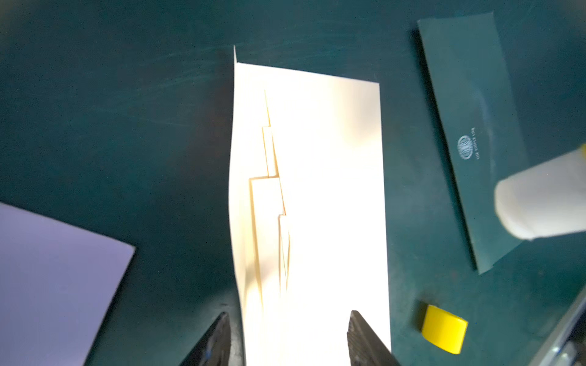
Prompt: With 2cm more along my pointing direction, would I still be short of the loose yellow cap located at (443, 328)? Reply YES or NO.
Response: YES

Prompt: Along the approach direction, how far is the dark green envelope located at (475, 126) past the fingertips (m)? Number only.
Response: 0.140

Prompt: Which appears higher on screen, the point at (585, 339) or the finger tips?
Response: the finger tips

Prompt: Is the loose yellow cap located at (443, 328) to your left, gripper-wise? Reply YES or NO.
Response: NO

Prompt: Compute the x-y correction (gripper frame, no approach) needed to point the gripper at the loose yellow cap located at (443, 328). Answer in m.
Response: 0.124 right, 0.075 down

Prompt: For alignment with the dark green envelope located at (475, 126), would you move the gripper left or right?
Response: right

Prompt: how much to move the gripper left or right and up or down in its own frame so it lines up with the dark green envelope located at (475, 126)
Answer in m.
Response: 0.177 right, 0.055 up

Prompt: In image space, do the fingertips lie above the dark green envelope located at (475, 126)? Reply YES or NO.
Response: NO

